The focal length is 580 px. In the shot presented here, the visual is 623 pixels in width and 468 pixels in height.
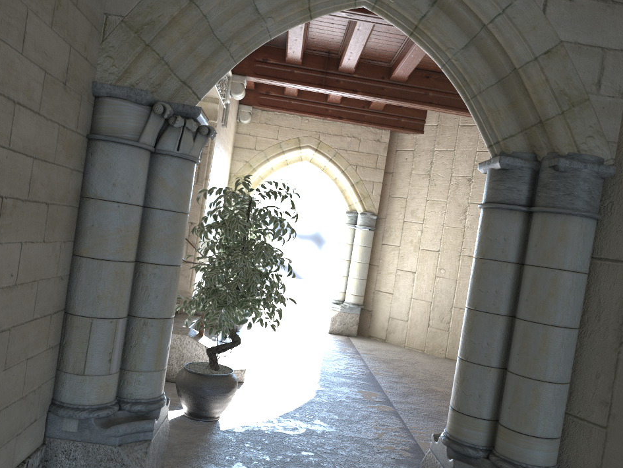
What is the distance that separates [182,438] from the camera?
3355mm

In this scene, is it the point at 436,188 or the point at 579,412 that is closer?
the point at 579,412

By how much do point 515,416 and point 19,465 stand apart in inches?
76.3

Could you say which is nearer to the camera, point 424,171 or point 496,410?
point 496,410

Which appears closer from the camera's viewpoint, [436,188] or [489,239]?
[489,239]

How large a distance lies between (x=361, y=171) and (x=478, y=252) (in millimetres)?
5663

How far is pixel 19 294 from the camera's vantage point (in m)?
1.88

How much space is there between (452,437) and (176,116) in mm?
1845

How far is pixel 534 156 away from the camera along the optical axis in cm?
254

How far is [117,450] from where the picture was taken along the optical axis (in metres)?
2.29

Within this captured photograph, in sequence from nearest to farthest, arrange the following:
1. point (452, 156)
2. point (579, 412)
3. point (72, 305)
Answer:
point (72, 305), point (579, 412), point (452, 156)

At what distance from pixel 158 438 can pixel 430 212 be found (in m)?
5.94

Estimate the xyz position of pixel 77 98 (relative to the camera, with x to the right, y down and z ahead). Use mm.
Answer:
(-856, -496, 2153)

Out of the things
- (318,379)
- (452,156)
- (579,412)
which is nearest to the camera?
(579,412)

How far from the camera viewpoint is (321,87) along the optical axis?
6564 mm

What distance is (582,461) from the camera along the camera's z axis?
7.94 ft

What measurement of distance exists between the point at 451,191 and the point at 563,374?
5533 mm

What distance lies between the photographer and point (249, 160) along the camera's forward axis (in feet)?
26.7

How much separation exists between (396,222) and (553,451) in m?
5.96

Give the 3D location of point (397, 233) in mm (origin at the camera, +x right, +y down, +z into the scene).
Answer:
(1214, -7, 8223)

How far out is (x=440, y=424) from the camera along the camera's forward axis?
4.45 metres

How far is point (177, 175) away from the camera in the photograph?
8.15 ft

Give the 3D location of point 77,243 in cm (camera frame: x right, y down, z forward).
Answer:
(-92, 4, 230)
